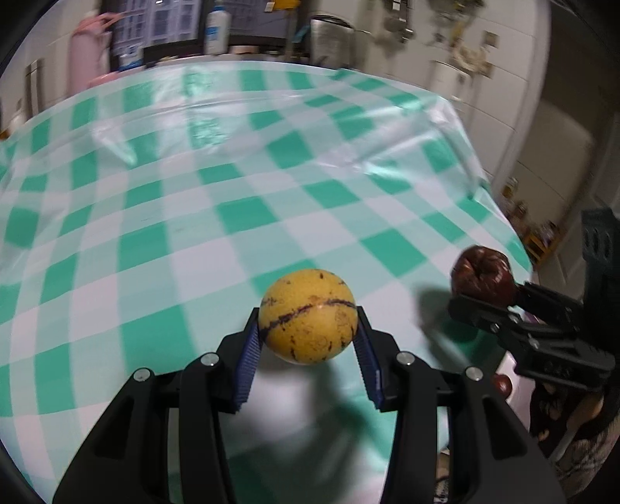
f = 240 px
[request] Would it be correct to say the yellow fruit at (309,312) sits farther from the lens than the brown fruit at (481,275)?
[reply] no
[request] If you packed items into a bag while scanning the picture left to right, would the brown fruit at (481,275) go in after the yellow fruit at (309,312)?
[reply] yes
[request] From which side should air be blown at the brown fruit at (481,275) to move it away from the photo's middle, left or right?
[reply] left
